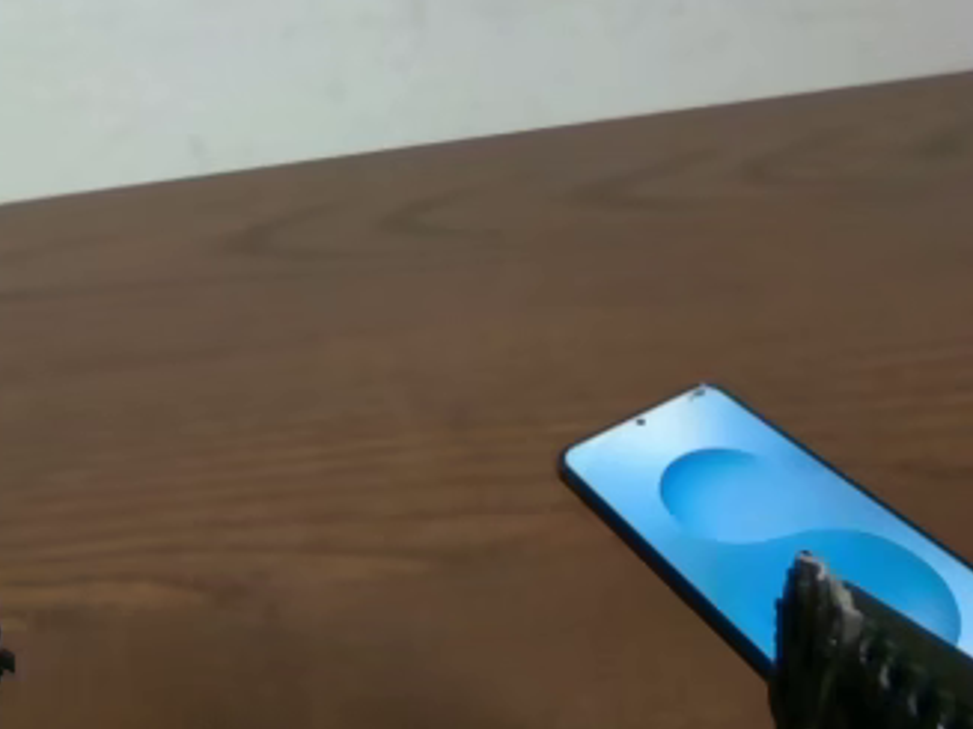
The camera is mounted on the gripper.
**How far should you strafe to line up with the phone?**
Right 110 millimetres

**Question for the scene: gripper goes 80 millimetres ahead in its facing direction — is the phone still beyond it? True or false?**
True

